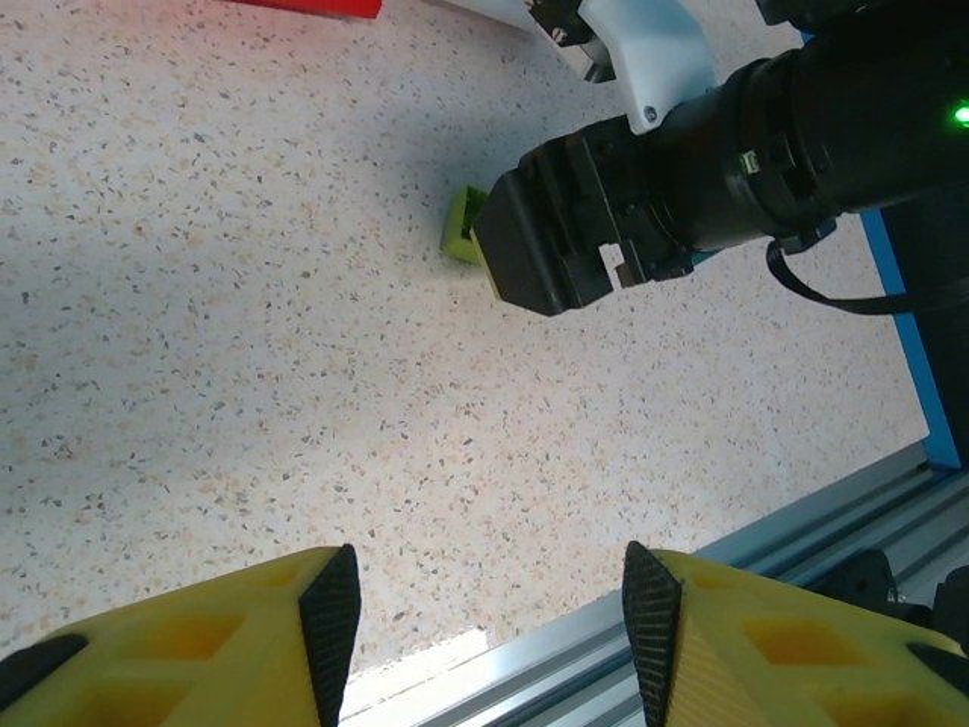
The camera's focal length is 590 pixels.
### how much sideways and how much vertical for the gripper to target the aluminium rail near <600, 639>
right: 6 cm, then down: 20 cm

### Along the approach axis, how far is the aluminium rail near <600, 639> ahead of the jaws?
14 cm

